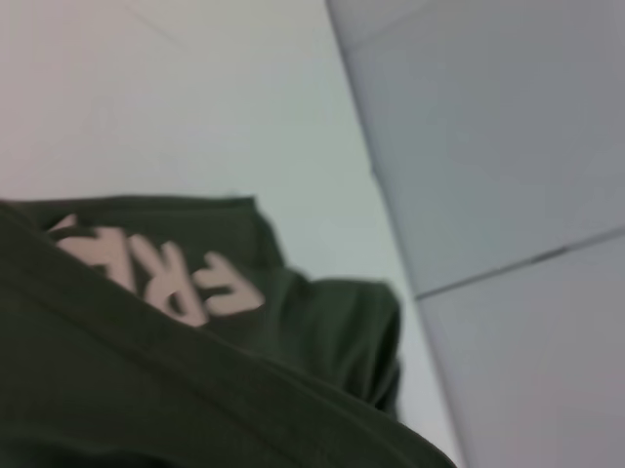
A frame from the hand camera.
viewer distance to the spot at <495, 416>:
0.76 meters
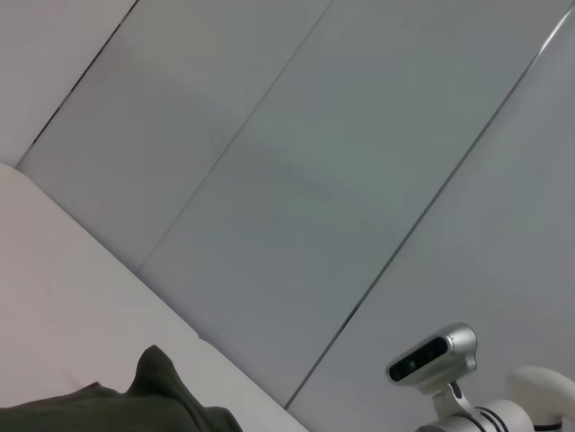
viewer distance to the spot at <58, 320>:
0.62 meters
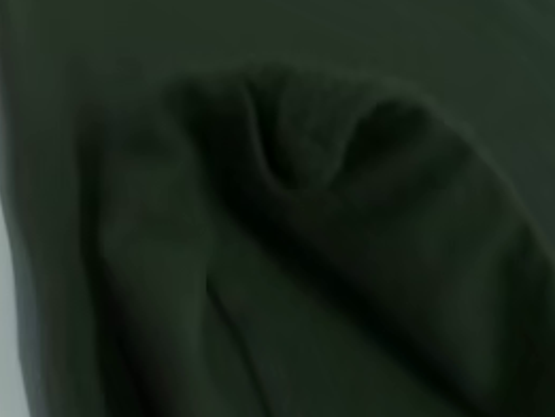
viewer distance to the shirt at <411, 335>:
0.27 meters
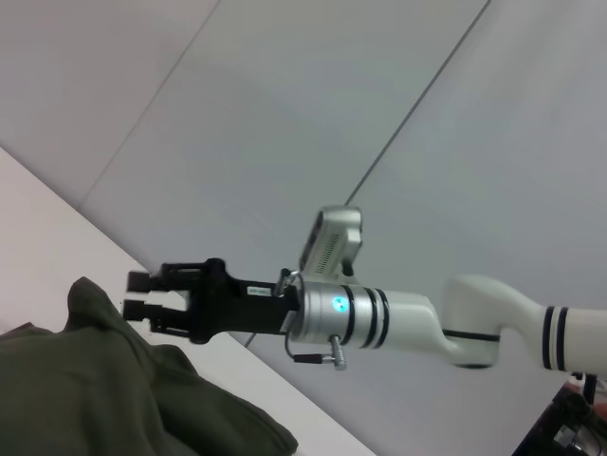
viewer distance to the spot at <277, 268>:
0.89 meters
